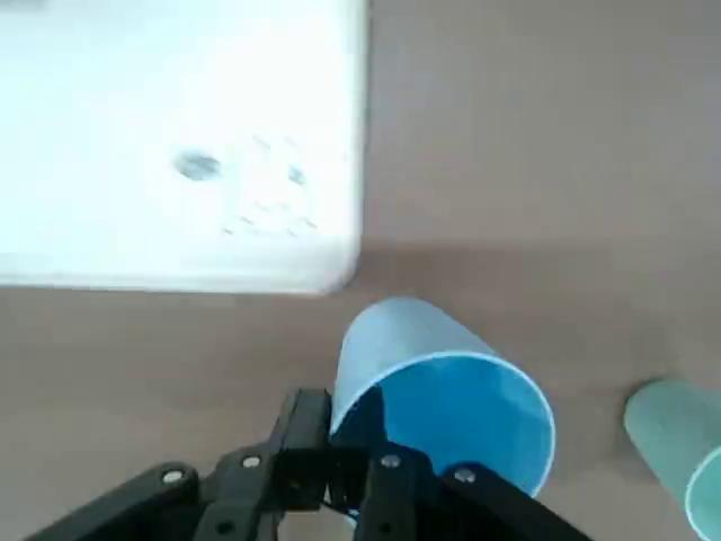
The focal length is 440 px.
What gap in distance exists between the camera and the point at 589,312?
0.30m

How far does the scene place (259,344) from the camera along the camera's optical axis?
0.31 metres

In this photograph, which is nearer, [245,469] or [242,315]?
[245,469]

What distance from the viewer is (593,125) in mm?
270

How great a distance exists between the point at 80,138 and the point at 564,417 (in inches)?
15.02

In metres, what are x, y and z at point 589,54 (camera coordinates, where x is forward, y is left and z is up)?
(0.260, -0.136, 0.133)

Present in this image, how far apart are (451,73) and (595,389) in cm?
23.9

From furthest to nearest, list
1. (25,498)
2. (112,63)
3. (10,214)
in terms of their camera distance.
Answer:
(25,498), (10,214), (112,63)

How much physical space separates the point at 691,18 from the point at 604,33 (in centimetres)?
5.0

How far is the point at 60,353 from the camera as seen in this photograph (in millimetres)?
309

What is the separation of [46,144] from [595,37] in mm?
345

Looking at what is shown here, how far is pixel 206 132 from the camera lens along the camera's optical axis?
273 millimetres

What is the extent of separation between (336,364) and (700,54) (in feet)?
0.98

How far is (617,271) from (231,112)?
0.27 m

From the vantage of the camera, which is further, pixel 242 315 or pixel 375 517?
pixel 242 315

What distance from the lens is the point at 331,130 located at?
0.888 ft

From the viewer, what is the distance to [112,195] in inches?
11.10

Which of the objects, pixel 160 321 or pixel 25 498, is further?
pixel 25 498

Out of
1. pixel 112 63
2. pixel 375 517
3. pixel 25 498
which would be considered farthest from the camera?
pixel 25 498

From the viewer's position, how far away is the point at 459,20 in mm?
257

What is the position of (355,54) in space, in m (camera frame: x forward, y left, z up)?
(0.259, 0.005, 0.132)

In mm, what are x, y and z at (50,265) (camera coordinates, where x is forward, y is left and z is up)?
(292, 212, 7)

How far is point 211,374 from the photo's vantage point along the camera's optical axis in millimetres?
311
